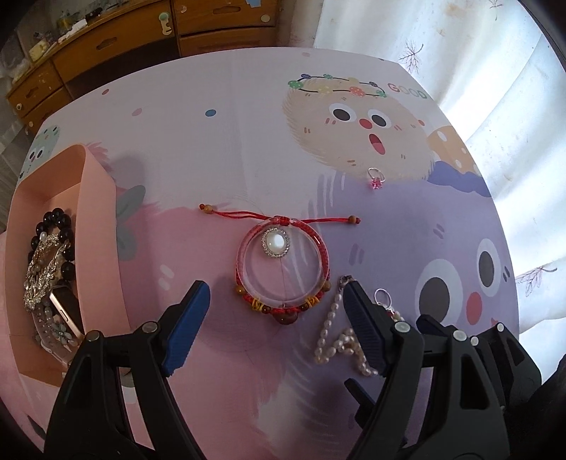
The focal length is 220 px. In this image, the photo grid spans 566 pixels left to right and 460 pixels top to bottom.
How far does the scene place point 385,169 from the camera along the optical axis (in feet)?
0.577

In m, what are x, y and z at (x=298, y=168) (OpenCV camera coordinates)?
(0.016, -0.041, 0.166)

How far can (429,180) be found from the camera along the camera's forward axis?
0.179 meters

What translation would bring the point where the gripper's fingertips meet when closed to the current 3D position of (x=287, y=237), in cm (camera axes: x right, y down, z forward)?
(0.6, -2.4, 1.4)

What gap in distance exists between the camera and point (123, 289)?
4.74 inches

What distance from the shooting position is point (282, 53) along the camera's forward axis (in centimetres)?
23.6

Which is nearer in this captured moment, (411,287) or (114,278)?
(114,278)

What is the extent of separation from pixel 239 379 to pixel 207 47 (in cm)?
85.5

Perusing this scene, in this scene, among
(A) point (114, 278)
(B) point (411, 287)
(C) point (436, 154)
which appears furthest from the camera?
(C) point (436, 154)

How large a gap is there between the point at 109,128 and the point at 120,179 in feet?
0.278

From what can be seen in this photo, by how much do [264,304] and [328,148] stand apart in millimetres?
135

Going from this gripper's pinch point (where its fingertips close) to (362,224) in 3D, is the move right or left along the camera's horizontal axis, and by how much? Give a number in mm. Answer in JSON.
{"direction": "right", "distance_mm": 63}

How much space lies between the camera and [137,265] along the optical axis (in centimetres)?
12.8

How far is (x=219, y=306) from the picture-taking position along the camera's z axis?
125 mm

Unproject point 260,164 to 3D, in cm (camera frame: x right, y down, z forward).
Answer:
(-1.3, -4.4, 16.4)

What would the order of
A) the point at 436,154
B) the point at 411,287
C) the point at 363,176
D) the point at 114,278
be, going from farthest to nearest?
the point at 436,154 > the point at 363,176 > the point at 411,287 > the point at 114,278

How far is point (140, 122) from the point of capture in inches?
6.81

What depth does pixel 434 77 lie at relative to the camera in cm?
22.5

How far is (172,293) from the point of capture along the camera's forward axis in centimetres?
12.5

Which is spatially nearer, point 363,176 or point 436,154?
point 363,176

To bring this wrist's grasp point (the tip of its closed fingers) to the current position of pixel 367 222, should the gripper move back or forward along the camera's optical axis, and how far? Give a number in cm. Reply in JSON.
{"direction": "forward", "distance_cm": 2.4}

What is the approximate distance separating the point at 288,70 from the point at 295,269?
0.757 feet

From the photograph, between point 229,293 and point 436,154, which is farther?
point 436,154

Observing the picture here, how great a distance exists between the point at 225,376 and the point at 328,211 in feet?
0.440

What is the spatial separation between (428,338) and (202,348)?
124 mm

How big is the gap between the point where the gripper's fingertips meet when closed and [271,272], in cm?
0.7

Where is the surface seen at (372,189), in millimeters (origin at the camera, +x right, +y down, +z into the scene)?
(78, -26, 166)
